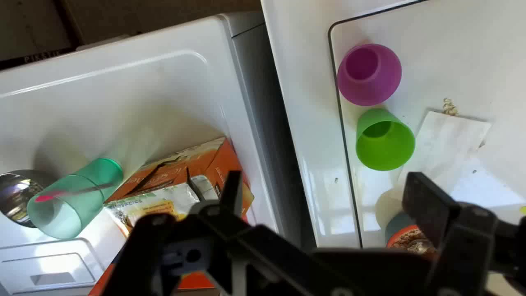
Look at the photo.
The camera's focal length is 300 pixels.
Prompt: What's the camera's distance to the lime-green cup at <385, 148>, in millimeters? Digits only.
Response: 452

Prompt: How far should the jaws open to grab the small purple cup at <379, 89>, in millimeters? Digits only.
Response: 87

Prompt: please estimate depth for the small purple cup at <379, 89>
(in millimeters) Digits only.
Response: 410

